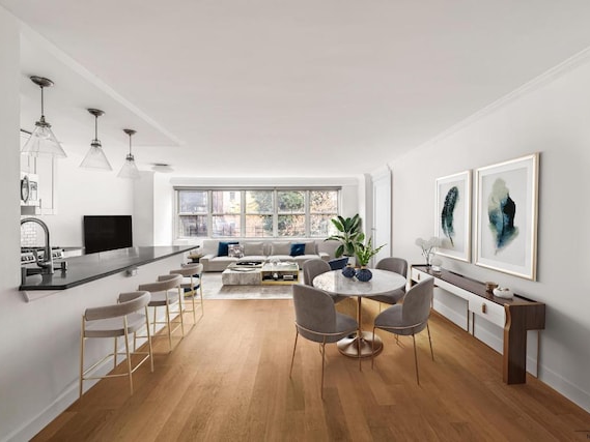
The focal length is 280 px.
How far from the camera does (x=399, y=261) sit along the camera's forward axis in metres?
3.64

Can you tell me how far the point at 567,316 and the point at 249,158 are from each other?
4750mm

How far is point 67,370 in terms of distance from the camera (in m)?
2.16

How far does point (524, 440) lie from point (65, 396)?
10.1 feet

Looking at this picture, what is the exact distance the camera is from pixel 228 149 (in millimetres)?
4615

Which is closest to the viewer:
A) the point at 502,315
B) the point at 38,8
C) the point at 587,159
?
the point at 38,8

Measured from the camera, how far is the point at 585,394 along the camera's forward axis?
6.31 feet

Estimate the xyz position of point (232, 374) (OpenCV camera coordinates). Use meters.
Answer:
(-0.54, 1.34, 2.50)

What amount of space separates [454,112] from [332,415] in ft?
9.77

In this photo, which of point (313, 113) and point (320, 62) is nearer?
point (320, 62)

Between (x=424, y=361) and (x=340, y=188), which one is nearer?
(x=424, y=361)

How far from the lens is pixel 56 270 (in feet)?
7.68

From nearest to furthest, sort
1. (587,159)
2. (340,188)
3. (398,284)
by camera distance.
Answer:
1. (587,159)
2. (398,284)
3. (340,188)

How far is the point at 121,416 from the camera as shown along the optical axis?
79.2 inches

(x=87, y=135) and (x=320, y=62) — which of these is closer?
(x=320, y=62)

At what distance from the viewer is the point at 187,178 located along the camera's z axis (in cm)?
778

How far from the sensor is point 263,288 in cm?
550

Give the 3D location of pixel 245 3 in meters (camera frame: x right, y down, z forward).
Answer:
(-0.25, -1.10, 1.45)

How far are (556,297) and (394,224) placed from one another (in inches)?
131

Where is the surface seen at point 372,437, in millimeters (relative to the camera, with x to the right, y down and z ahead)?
(486, 1347, 1747)

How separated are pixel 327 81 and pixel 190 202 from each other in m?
6.66

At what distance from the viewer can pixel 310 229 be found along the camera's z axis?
26.7 ft

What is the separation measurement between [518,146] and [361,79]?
156cm
